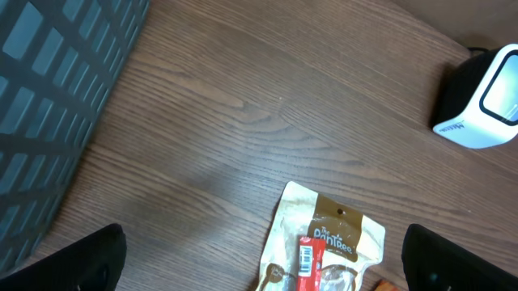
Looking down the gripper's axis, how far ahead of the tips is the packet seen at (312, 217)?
18.2 cm
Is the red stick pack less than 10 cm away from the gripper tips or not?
no
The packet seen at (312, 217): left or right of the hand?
right
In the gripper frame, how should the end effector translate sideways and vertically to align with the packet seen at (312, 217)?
6.5 cm right, 14.9 cm down
